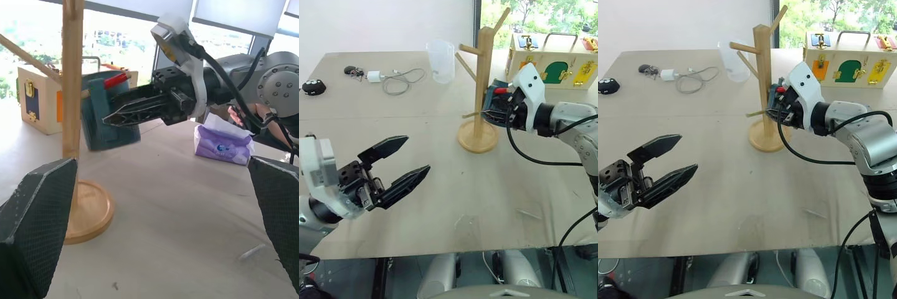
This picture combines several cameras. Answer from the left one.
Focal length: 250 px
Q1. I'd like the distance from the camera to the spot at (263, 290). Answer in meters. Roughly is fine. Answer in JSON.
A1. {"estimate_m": 0.26}

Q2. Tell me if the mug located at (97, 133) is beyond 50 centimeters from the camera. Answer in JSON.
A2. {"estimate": false}

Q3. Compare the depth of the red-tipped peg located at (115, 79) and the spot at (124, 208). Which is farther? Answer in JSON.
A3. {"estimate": "spot at (124, 208)"}

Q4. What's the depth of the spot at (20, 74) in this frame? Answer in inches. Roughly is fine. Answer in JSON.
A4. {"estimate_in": 20}

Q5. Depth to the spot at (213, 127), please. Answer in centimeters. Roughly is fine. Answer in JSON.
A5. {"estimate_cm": 52}

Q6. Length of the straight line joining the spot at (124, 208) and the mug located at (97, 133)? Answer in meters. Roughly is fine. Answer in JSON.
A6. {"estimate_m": 0.12}

